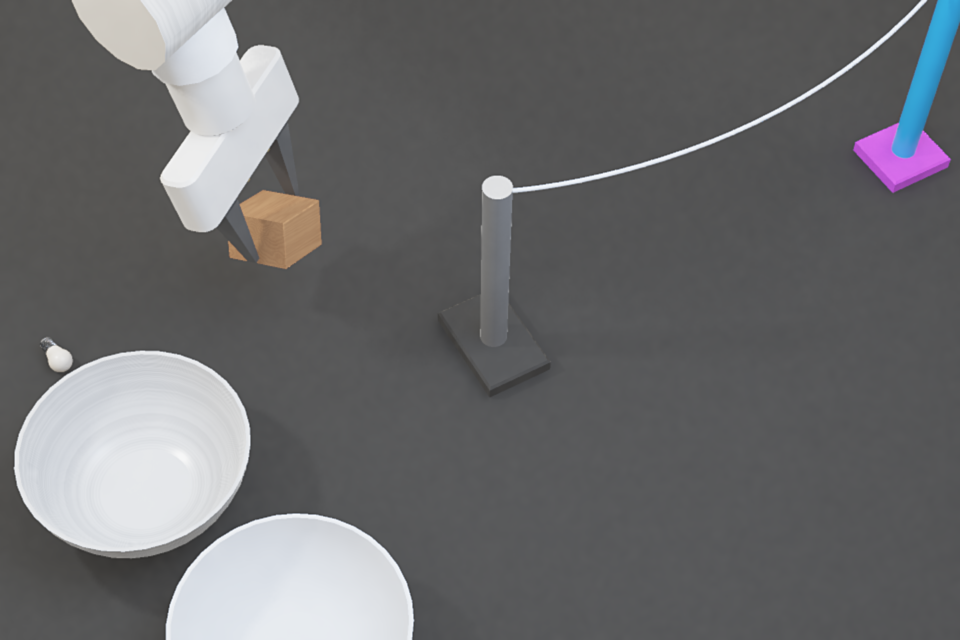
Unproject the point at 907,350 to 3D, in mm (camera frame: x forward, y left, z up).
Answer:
(1406, -371, -26)

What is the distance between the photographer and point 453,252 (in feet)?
4.81

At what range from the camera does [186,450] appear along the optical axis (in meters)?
1.33

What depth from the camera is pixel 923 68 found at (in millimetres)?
1426

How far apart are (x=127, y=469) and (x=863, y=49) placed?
0.83 meters

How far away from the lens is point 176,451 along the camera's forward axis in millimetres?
1335

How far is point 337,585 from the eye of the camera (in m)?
1.25

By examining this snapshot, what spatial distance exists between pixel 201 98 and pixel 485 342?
0.33m

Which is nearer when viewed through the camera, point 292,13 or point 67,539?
point 67,539

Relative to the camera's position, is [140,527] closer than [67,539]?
No

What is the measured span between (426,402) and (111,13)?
0.43m

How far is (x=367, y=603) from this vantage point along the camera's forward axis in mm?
1241

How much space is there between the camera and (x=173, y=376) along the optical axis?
1.33m

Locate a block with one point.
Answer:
(281,227)

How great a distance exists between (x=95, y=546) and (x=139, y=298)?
290 millimetres

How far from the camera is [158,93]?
1577 mm

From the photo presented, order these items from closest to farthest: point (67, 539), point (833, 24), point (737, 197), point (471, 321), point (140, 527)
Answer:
1. point (67, 539)
2. point (140, 527)
3. point (471, 321)
4. point (737, 197)
5. point (833, 24)

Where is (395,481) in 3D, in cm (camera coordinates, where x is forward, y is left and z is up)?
(132.6, 6.9, -13.2)

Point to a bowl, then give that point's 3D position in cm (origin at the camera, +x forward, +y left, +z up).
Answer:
(133, 454), at (133.4, 28.5, -11.1)
